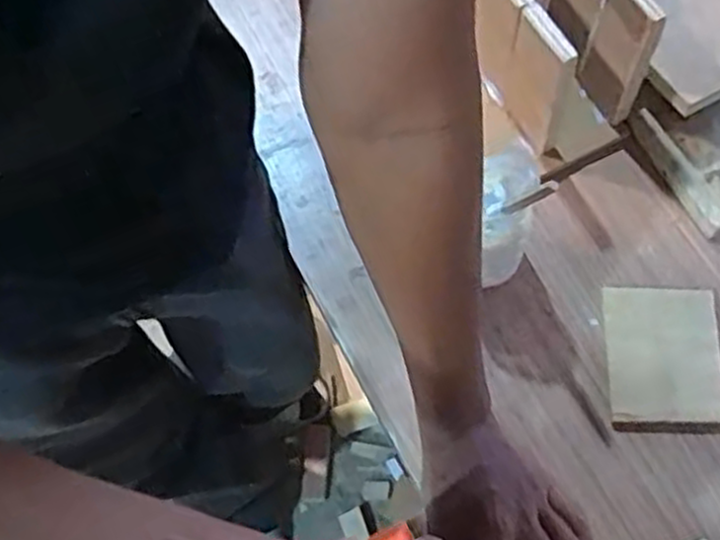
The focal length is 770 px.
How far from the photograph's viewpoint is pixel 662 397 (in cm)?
54.4

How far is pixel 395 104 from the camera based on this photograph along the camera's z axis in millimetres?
324

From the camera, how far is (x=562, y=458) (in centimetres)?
54.4

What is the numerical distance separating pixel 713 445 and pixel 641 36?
0.997ft

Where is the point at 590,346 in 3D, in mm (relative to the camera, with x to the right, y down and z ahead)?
(180, 60, 576)

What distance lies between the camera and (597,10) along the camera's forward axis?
60.2 centimetres

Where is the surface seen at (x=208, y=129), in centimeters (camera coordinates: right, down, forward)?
(-8.7, -8.1, 48.5)

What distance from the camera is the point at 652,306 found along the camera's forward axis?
0.58 m

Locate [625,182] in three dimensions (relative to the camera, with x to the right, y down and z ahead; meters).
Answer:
(0.225, -0.071, 0.635)

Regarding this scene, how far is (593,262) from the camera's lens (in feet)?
2.01

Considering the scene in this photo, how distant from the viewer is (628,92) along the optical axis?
61.8 centimetres

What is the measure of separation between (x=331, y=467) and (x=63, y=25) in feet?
3.38

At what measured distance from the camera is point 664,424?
1.763 ft

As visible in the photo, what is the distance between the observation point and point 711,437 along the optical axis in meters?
0.54

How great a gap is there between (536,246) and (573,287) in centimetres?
4.5
